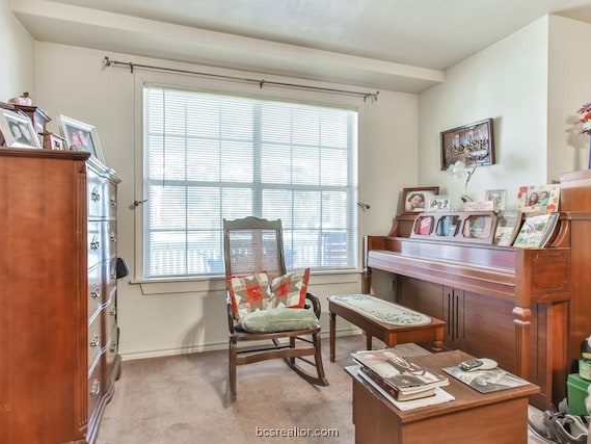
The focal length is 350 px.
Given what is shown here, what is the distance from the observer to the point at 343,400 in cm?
217

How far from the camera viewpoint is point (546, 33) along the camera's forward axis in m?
2.42

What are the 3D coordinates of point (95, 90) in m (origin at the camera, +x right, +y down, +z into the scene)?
(-1.58, -1.03, 2.77)

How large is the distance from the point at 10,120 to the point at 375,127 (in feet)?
9.63

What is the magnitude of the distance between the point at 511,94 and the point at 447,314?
5.93 ft

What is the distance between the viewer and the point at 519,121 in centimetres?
261

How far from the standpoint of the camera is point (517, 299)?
195 centimetres

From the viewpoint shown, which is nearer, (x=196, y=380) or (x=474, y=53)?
(x=196, y=380)

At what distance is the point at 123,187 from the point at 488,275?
8.99 ft

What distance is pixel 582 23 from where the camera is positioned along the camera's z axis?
8.23 ft

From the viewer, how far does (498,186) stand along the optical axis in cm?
280

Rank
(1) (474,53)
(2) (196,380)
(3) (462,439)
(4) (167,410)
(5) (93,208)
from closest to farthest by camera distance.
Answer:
(3) (462,439) → (5) (93,208) → (4) (167,410) → (2) (196,380) → (1) (474,53)

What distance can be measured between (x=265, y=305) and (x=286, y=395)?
0.67m

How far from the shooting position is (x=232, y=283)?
2.63 meters

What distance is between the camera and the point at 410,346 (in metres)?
3.08

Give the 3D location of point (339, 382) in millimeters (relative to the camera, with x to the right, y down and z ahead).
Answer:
(300, 1104, 2413)

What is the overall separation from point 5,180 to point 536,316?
2.90 metres

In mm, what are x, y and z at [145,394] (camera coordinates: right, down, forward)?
(-977, 1126, 2289)

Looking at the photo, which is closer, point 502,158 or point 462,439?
point 462,439

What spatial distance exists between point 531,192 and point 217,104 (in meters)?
2.55

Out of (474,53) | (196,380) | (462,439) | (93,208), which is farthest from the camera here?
(474,53)

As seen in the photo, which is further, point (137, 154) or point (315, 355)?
point (137, 154)

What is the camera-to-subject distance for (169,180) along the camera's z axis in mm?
2960
